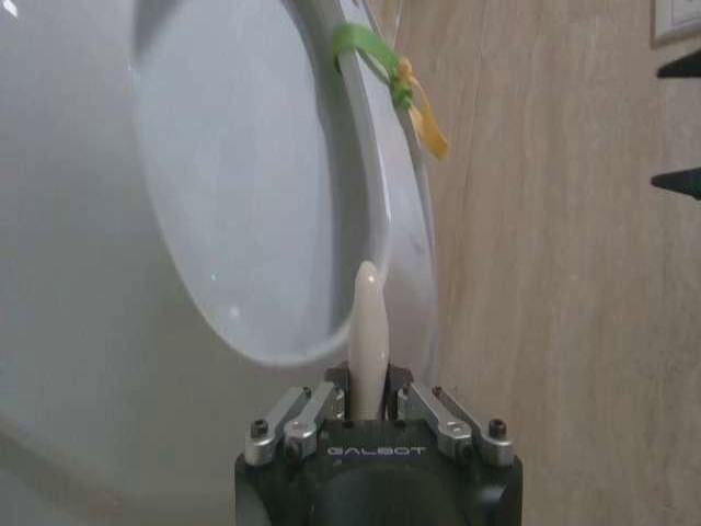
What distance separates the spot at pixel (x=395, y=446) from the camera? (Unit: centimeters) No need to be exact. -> Roughly 12 centimeters.
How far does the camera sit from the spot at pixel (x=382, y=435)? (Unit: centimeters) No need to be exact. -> 13 centimeters.
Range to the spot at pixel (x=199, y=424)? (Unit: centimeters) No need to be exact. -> Roughly 19 centimeters.
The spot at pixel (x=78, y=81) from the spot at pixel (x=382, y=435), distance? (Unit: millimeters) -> Around 155 millimeters.
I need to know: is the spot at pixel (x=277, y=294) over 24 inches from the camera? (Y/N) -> N
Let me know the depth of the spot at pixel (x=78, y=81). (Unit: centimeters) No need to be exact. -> It's roughly 14 centimeters from the lens.
